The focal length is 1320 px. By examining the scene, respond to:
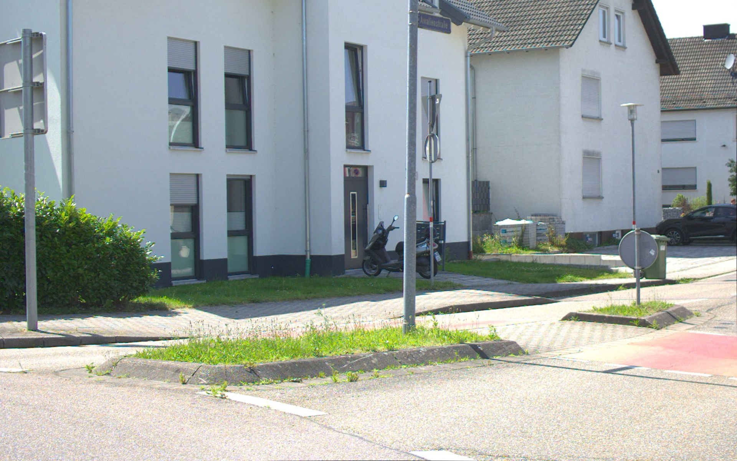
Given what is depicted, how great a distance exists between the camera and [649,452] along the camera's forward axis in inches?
342

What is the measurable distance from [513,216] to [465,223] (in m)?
8.23

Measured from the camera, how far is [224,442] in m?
8.65

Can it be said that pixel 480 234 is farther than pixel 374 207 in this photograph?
Yes

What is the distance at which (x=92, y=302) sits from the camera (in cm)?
2061

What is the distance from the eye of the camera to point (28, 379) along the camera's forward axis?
38.4 ft

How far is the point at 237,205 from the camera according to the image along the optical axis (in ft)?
94.2

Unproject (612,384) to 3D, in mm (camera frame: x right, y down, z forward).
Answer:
(2346, 1496, 12508)

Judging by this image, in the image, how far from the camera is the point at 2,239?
19.5m

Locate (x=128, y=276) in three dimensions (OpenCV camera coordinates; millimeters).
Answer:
(-3752, 787, 20759)

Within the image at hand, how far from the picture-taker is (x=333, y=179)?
96.8 feet

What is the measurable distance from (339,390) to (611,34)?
38.1 m

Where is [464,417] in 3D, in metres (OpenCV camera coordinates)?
(0.74, 1.43, 9.89)

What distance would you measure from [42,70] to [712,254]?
29.4 m

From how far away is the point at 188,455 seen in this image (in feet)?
26.6

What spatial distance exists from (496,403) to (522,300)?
1375 cm

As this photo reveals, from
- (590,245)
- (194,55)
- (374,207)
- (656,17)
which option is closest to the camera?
(194,55)

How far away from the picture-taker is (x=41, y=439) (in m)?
8.40

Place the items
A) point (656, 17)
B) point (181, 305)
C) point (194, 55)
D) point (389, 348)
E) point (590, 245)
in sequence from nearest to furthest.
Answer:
point (389, 348), point (181, 305), point (194, 55), point (590, 245), point (656, 17)

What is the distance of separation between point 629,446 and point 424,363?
14.6 feet

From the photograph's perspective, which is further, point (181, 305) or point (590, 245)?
point (590, 245)

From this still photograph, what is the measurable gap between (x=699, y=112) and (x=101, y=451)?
71.6 m

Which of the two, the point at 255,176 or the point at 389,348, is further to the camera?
the point at 255,176
